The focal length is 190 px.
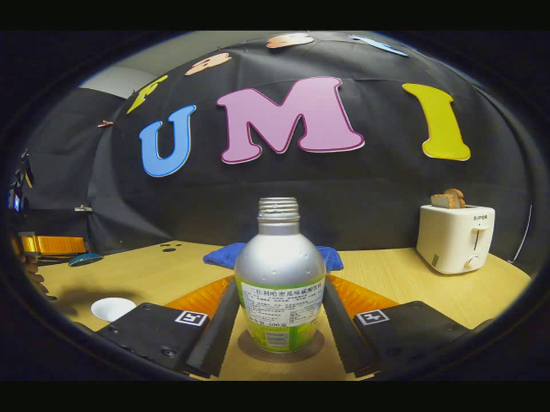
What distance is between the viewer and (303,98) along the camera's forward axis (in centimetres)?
37.2

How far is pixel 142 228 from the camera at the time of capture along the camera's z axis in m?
0.599

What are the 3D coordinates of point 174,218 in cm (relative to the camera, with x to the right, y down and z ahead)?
(-36.2, 4.8, 58.0)

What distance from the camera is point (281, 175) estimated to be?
1.446 feet

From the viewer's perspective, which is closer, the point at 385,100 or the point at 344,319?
the point at 344,319

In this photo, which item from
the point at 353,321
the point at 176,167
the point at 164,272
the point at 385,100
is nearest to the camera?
the point at 353,321

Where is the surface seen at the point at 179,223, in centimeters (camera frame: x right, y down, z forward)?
(-34.5, 6.9, 58.5)

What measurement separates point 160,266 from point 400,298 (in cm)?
58.6

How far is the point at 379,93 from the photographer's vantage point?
0.313 meters

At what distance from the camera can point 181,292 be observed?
11.94 inches

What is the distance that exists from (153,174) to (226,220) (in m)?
0.326

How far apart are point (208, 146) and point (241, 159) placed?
116mm

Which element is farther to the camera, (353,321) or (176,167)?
(176,167)

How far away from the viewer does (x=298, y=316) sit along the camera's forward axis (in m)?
0.109

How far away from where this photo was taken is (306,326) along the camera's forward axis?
0.386ft

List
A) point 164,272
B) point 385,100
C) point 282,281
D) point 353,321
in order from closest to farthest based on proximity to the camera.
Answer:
point 353,321, point 282,281, point 385,100, point 164,272

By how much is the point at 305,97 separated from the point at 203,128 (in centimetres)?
29.8

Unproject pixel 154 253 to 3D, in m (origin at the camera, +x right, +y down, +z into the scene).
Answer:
(-0.441, 0.191, 0.536)

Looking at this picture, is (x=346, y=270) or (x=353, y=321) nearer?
(x=353, y=321)

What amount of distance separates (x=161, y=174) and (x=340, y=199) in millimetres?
557

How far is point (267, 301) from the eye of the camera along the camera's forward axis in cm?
10.6

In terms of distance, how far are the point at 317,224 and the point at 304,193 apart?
9.8 cm

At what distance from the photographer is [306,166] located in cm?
41.8
